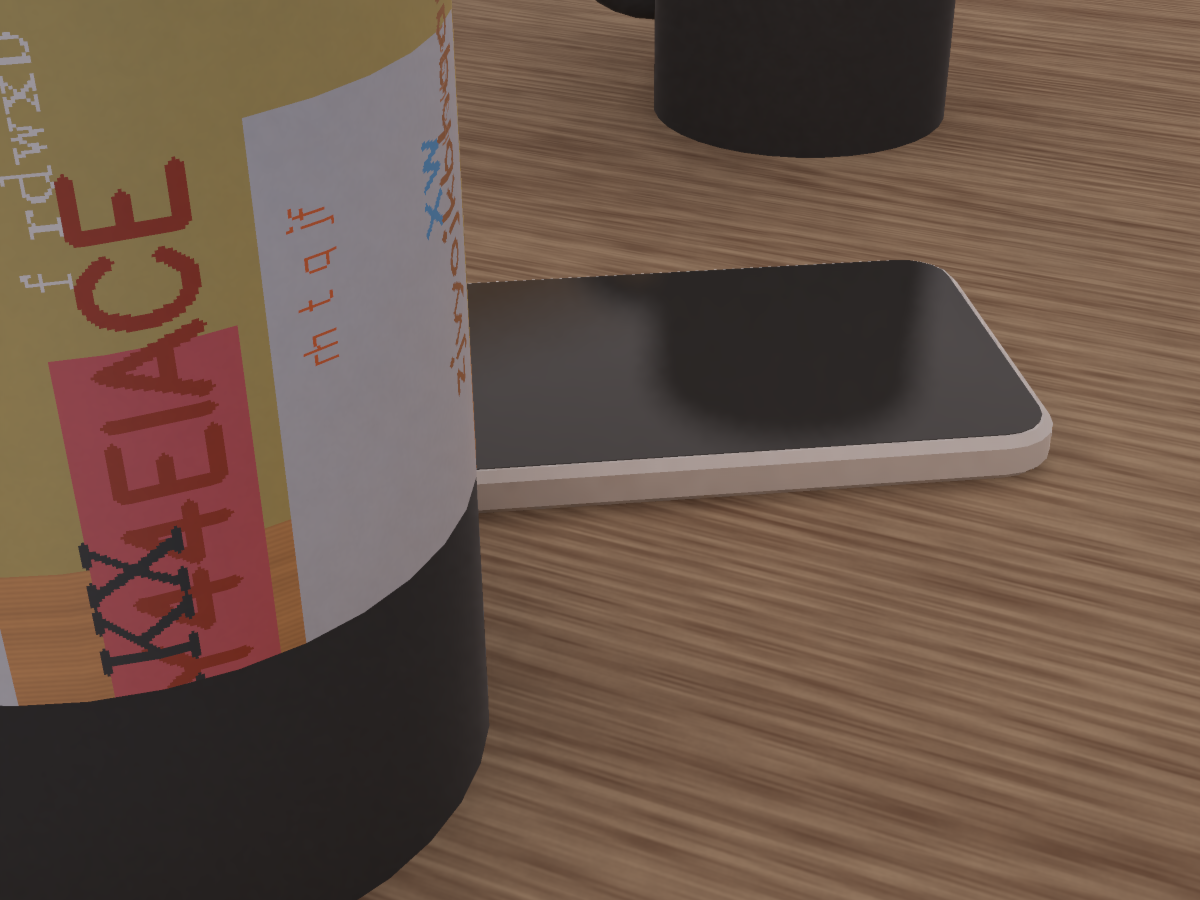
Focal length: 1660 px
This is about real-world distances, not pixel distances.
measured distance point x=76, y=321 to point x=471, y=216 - 0.235 meters
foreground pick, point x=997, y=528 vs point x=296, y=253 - point x=296, y=253
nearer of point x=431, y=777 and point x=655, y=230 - point x=431, y=777
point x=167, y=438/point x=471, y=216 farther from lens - point x=471, y=216
